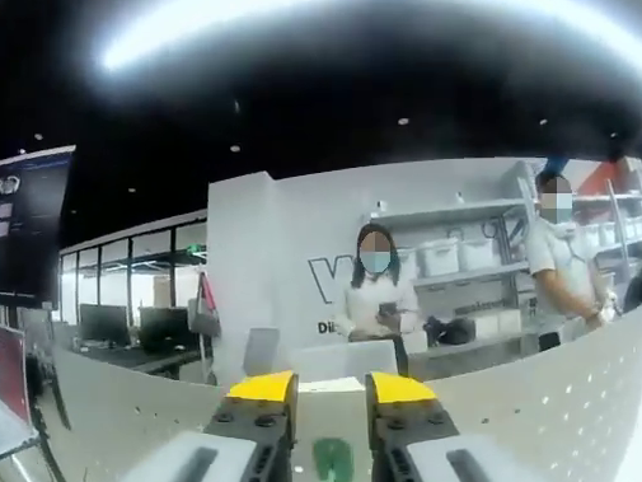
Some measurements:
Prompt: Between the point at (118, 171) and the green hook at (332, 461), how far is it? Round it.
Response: 338 cm

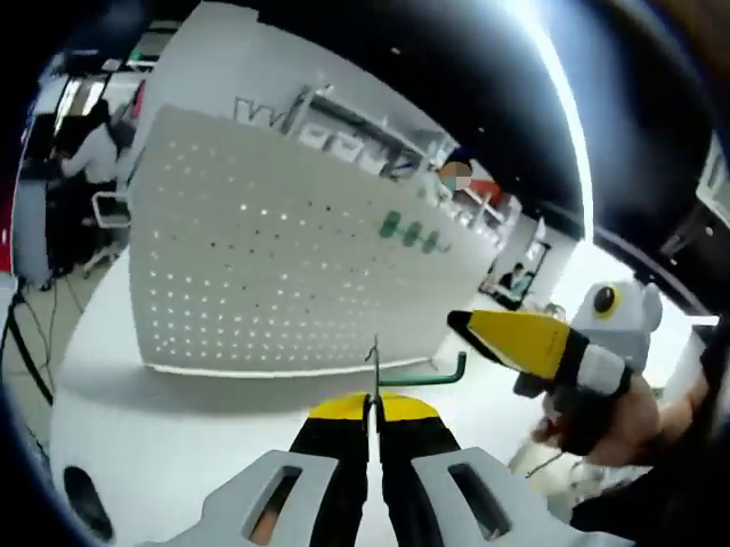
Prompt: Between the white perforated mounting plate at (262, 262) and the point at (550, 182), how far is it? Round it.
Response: 439 cm

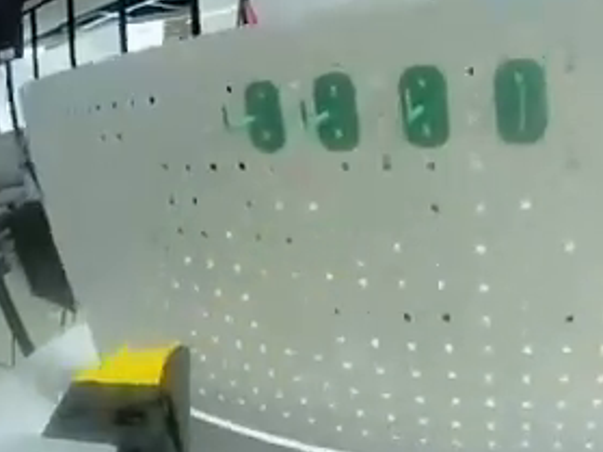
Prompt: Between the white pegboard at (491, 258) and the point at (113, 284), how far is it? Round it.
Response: 37 cm

